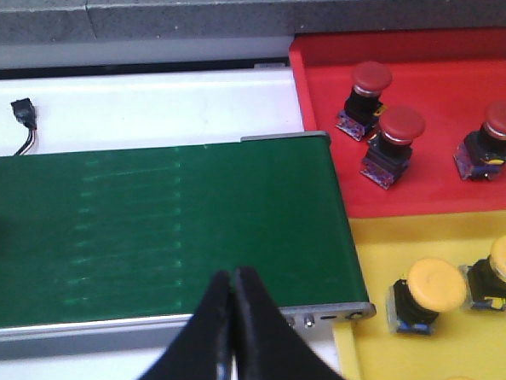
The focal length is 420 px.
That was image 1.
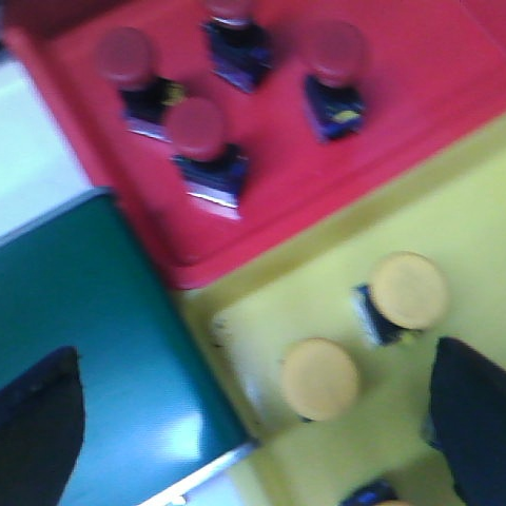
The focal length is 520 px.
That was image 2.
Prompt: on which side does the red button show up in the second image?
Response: right

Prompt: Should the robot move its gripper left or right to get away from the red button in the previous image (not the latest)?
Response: left

